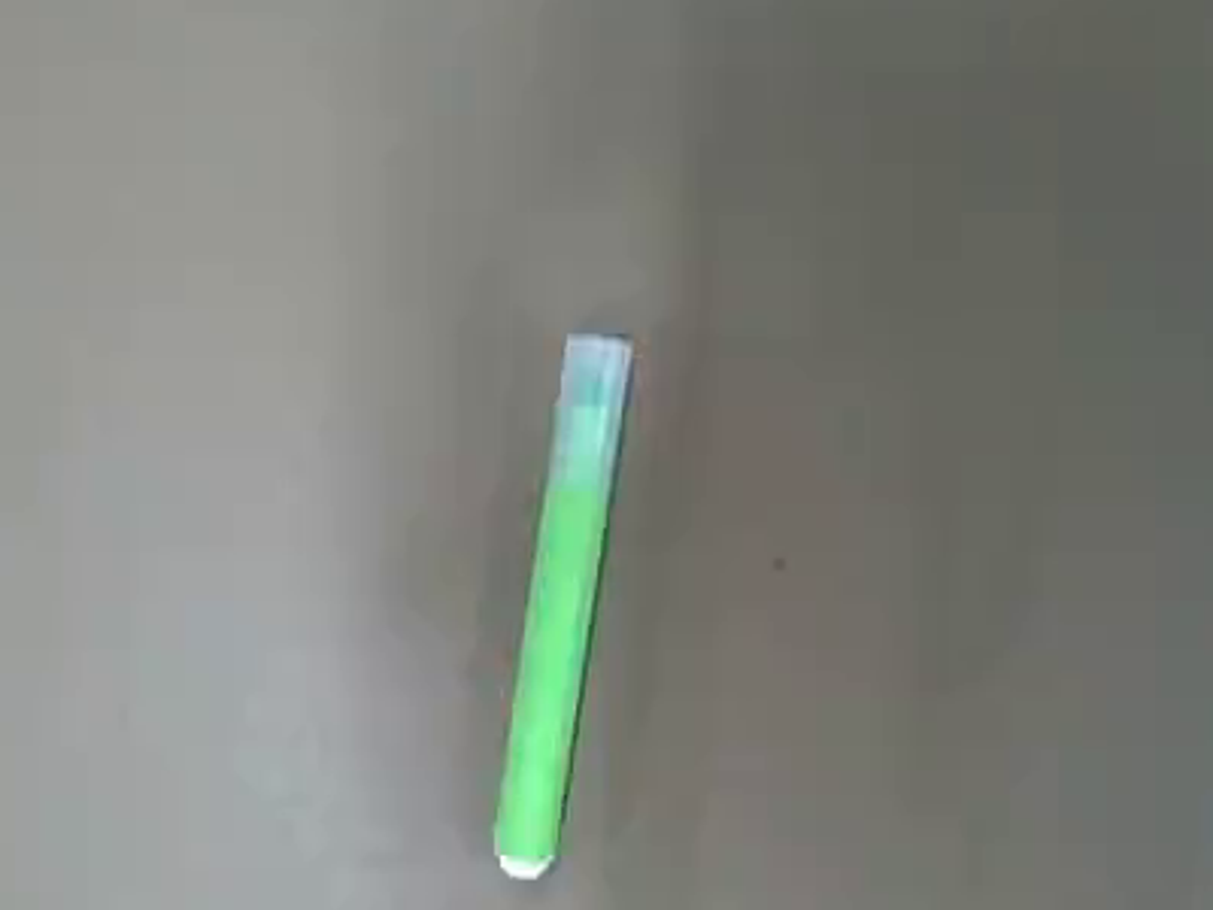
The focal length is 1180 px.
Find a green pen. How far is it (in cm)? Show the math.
Position in the image: (559, 611)
Opposite edges: (519, 879), (603, 336)
Size in pixels = √((603 - 519)² + (879 - 336)²) = 549 px
Actual size ≈ 13.3 cm
Depth = focal length · actual size / size in pixels = 1180 · 13.3 / 549 = 28.6 cm
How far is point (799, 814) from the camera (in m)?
0.29
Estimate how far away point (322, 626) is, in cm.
28.9
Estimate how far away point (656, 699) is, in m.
0.29
